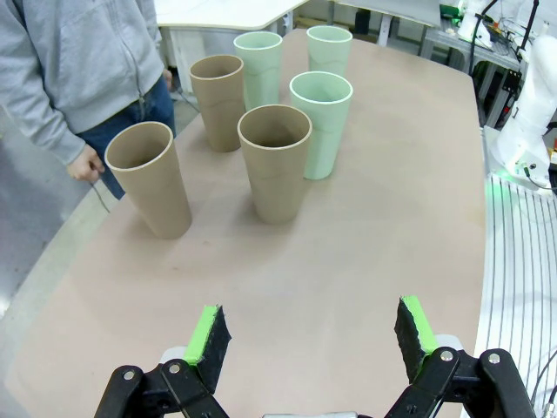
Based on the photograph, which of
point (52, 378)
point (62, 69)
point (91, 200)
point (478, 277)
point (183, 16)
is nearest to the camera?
point (52, 378)

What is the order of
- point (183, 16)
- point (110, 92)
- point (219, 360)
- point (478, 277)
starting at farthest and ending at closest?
point (183, 16)
point (110, 92)
point (478, 277)
point (219, 360)

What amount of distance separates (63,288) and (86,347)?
0.108m

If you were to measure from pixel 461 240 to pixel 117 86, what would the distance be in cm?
77.8

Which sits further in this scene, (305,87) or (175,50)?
(175,50)

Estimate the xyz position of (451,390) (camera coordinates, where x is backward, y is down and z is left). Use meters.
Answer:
(-0.081, 0.058, -0.056)

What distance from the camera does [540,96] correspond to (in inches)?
22.64

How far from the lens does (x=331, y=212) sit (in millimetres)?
486

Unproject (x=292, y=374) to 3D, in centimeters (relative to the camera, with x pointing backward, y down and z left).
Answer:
(-34.3, 19.0, -1.6)

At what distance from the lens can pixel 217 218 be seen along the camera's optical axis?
0.480 metres

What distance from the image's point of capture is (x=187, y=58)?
2.085m

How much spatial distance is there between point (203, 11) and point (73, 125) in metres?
0.873

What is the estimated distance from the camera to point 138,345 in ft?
1.175

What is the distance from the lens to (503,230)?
2.053ft

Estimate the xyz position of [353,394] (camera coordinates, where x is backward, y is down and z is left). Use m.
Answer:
(-0.326, 0.215, -0.088)

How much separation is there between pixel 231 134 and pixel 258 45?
0.194m

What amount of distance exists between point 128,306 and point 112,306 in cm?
2.5

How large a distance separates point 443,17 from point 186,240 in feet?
7.746

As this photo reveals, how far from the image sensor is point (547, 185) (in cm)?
71.5

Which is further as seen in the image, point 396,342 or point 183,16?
point 183,16

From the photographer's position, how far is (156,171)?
13.42 inches

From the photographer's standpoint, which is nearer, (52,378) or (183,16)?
(52,378)

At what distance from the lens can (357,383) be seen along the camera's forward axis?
0.333 meters
